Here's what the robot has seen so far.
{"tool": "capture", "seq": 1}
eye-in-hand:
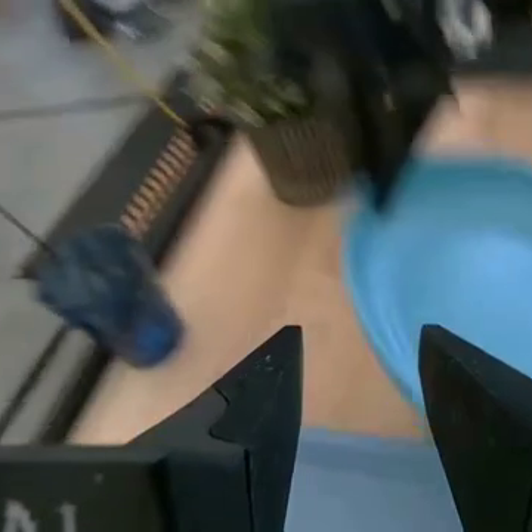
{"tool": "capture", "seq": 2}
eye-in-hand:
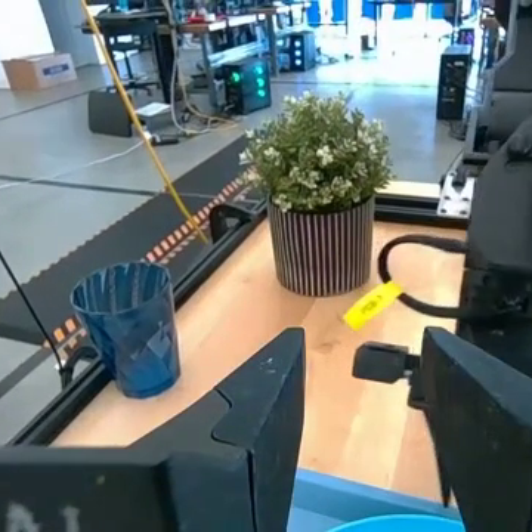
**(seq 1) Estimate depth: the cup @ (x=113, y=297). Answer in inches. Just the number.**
14.8

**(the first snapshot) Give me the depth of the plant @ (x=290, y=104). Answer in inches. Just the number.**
17.2

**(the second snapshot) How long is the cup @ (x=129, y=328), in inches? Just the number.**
5.2

